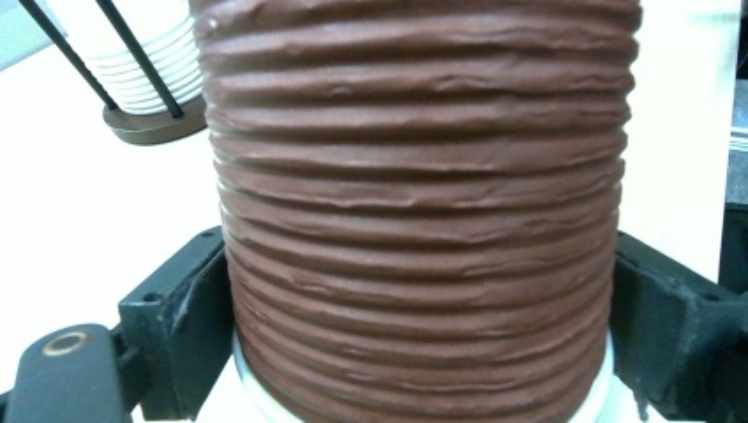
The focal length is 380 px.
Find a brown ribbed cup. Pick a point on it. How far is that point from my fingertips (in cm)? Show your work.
Where the fingertips would meet: at (408, 233), depth ≈ 11.2 cm
Brown ribbed cup: at (417, 118), depth ≈ 4.4 cm
Forward = object depth - fingertip depth = 4.4 - 11.2 = -6.8 cm
Right of the fingertips ≈ -0.5 cm
Down from the fingertips ≈ -1.7 cm
Total distance = √(forward² + right² + down²) = √((-6.8)² + (-0.5)² + (-1.7)²) = 7.0 cm
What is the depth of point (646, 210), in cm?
14.9
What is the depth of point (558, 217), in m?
0.05
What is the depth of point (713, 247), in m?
0.13
